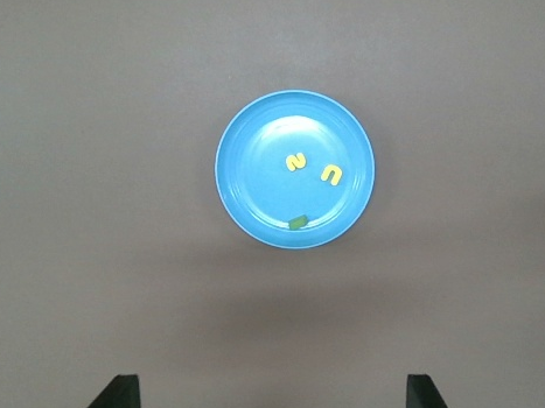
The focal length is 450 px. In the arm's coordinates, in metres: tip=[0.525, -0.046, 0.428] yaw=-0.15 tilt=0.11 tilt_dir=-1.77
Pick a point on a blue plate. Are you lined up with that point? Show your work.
Blue plate: pixel (247, 204)
Spot straight below the gripper: (297, 196)
Offset right in the image ≈ -0.063 m
Offset up in the image ≈ -0.009 m
Image right, in the arm's axes = (cos(yaw), sin(yaw)) = (cos(-0.15), sin(-0.15)) = (0.989, -0.149)
Image up, in the arm's axes = (-sin(yaw), cos(yaw)) = (0.149, 0.989)
Move = offset right · image right + offset up · image up = -0.063 · (0.989, -0.149) + (-0.009) · (0.149, 0.989) = (-0.064, 0.000) m
Target = tip + move = (0.525, -0.046) + (-0.064, 0.000) = (0.461, -0.046) m
Distance to move = √((-0.064)² + 0.000²) = 0.064 m
Lined up (within 0.02 m)? 0.064 ≥ 0.02, so no
